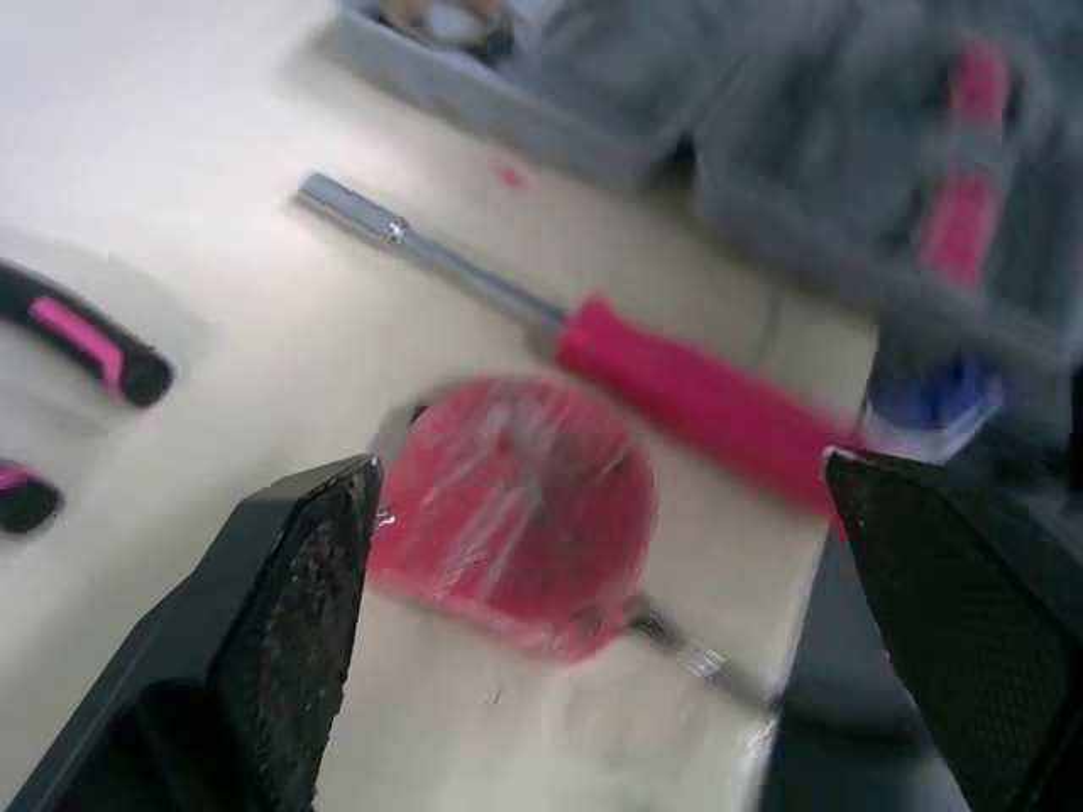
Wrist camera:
Is the tape measure's width bigger than 10 cm?
Answer: No.
Camera distance of the tape measure, in centimeters? Just the number.
Answer: 13.6
